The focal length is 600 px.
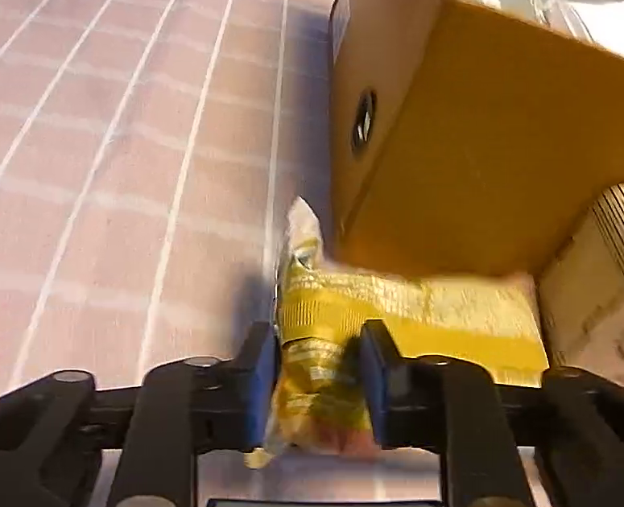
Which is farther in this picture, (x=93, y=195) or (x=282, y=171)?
(x=282, y=171)

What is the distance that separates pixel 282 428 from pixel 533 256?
5.48 inches

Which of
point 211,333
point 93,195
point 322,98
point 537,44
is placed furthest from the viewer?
point 322,98

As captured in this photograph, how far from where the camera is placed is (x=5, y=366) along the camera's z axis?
16.5cm

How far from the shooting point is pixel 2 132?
0.761ft

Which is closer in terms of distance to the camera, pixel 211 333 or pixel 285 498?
pixel 285 498

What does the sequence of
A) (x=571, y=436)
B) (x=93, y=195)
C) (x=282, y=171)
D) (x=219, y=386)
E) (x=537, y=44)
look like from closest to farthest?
(x=571, y=436) → (x=219, y=386) → (x=537, y=44) → (x=93, y=195) → (x=282, y=171)

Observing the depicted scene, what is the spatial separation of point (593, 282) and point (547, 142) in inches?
2.23

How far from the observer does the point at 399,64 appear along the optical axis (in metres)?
0.193

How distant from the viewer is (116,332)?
0.187 meters

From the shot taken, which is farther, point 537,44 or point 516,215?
point 516,215

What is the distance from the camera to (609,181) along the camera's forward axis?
201 millimetres

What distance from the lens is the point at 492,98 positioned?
0.178 metres

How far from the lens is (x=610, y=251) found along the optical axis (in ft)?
0.649

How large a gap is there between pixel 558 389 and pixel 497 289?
0.412 ft

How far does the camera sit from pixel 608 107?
7.00 inches

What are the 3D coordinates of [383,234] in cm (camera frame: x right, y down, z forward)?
(2.7, -0.7, 22.3)

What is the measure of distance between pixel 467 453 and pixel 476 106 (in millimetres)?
131

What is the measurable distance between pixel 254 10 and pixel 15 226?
0.776 feet

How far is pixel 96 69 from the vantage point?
281 mm

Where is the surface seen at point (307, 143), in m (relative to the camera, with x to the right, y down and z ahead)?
(-0.002, -0.052, 0.285)

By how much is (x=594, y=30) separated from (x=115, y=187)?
256 mm

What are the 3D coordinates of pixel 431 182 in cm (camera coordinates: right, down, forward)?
(4.1, -2.4, 20.4)
